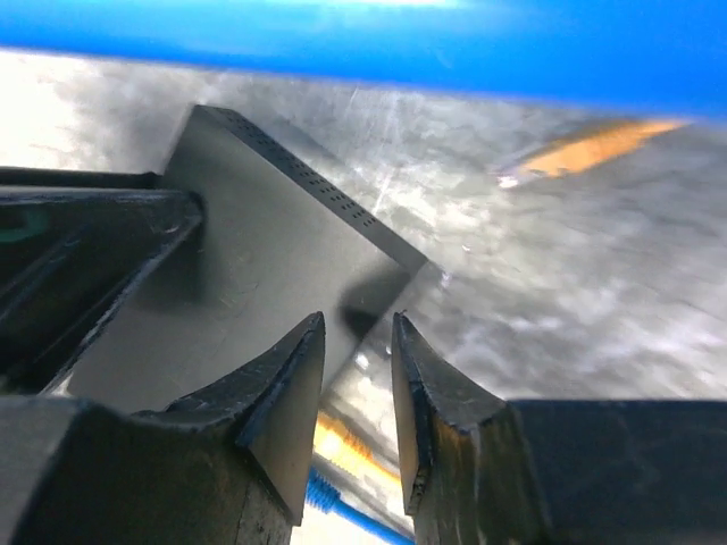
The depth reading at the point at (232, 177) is 0.158 m.
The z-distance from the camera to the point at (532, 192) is 0.154 m.
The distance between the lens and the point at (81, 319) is 0.138 m.
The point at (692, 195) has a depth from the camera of 0.141 m.
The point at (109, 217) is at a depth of 0.139 m.
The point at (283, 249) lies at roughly 0.160 m from the camera.
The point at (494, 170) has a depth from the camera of 0.156 m.
